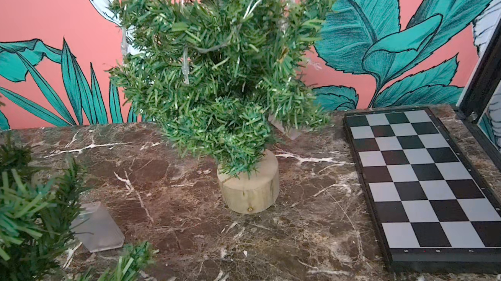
The checkerboard — how long is it (centimeters)? -> 27.9 cm
At what distance from the camera does the checkerboard appear (centimeters)? -> 30.0 cm
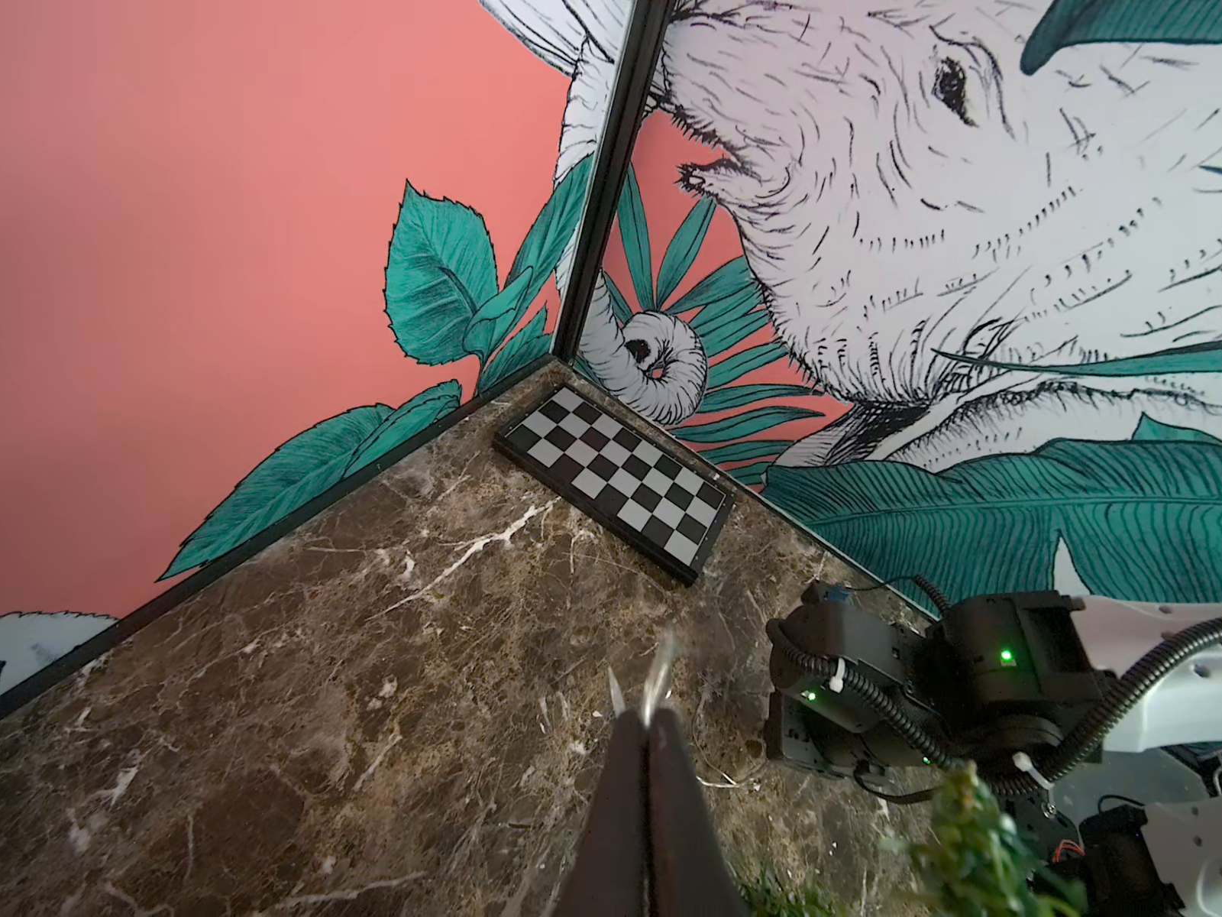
At what distance from the camera does the checkerboard appear (centimeters)? -> 63.4 cm
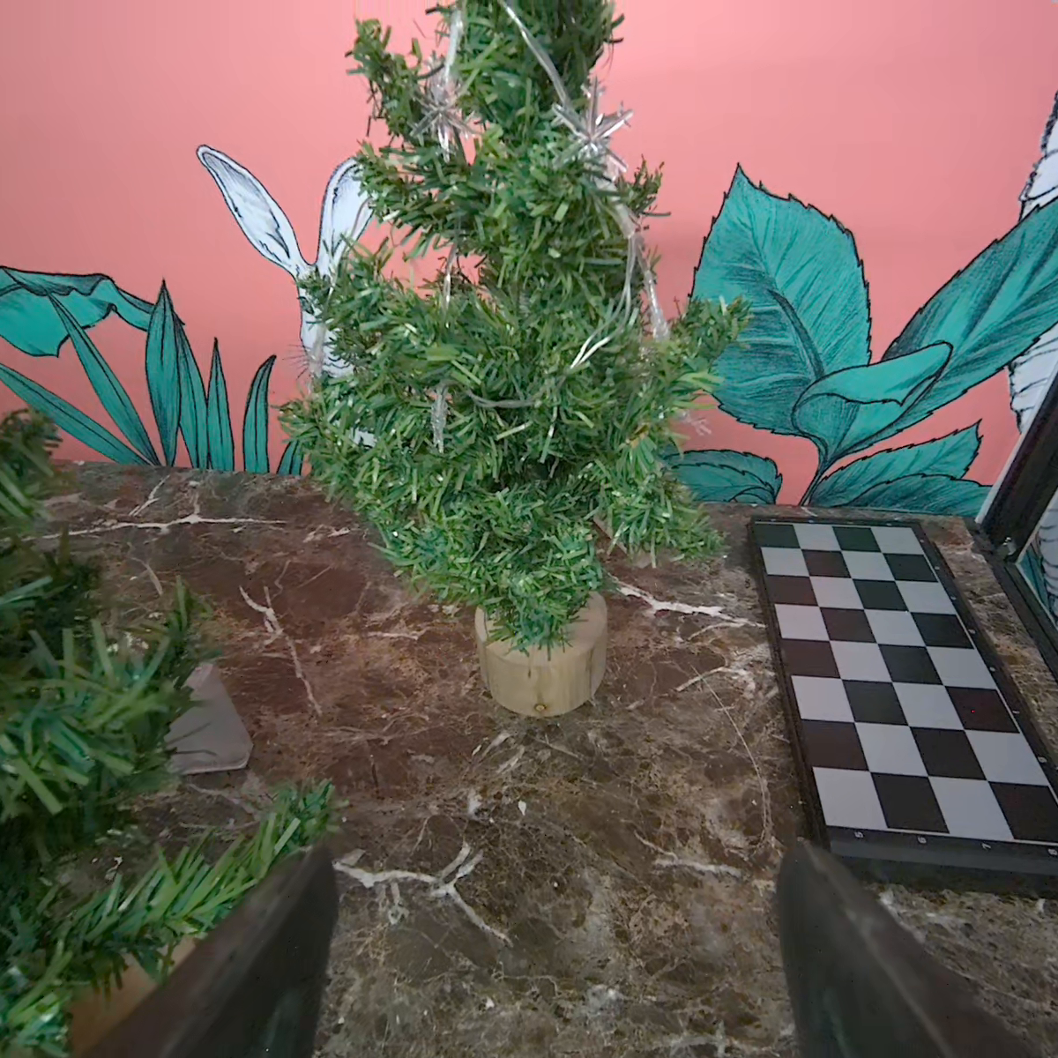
At what distance from the camera does the checkerboard appear (centimeters)? -> 33.1 cm
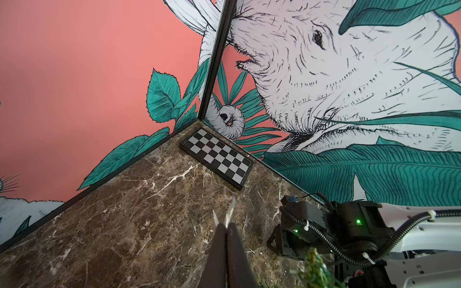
At what distance from the camera does the checkerboard appear (centimeters)? -> 63.3 cm
